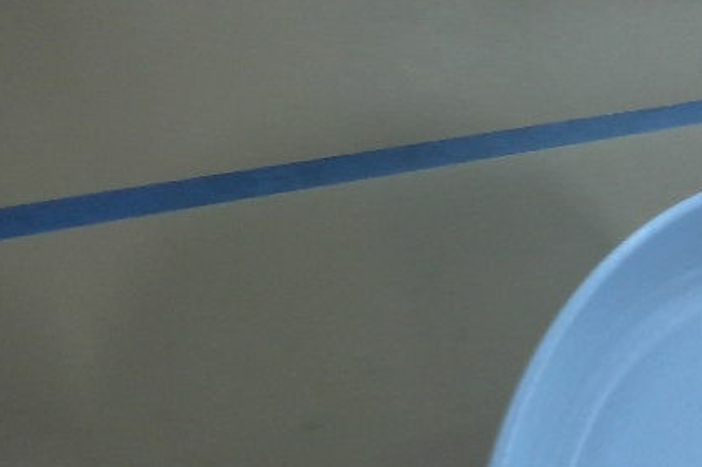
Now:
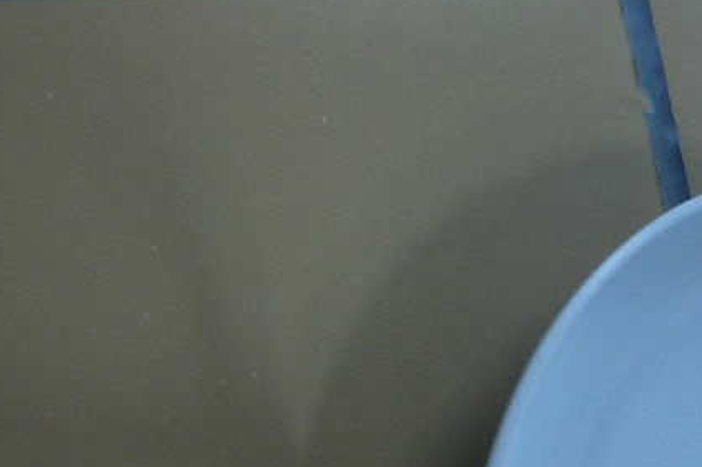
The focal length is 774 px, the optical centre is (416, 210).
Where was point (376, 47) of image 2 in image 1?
[701, 163]
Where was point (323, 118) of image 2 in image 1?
hidden
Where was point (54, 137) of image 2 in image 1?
[548, 235]
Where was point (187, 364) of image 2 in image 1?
hidden
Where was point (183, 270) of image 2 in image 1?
hidden
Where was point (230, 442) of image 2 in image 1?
hidden
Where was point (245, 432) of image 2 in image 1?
hidden
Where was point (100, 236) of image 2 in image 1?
hidden
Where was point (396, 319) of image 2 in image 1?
out of view
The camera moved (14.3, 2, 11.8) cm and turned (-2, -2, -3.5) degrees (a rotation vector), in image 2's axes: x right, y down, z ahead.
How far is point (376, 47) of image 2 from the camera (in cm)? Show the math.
Same point in image 1: (701, 163)
Lens distortion: small
With the camera's turn undone = (701, 163) rotated by (2, 2, 3.5) degrees = (736, 154)
Disparity in x = 736 - 376 = 360 px
Pixels from centre = 736 - 416 = 320 px
Depth = (focal length * move right - pixels from centre * move ahead) / disparity = (774 * 14.3 - 320 * 11.8) / 360 = (11068.2 - 3776) / 360 = 7292.2 / 360 = 20.3 cm
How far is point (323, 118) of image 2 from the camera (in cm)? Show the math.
Same point in image 1: hidden, so can't triangulate
Estimated depth ~ 19.6 cm
